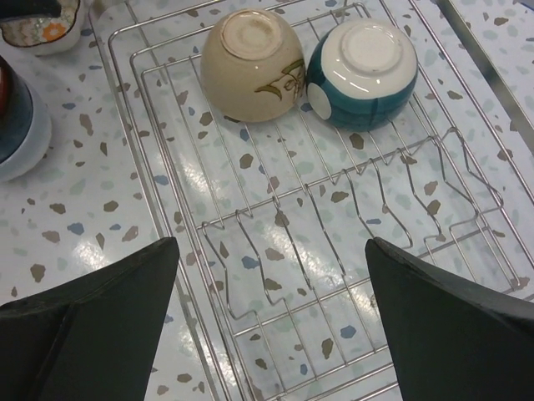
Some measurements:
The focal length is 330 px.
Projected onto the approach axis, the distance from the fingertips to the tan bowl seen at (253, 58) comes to 21cm.
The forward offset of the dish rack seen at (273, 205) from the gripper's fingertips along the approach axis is 15cm.
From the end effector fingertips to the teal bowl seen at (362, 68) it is 22cm.
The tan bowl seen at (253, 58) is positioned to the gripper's left.
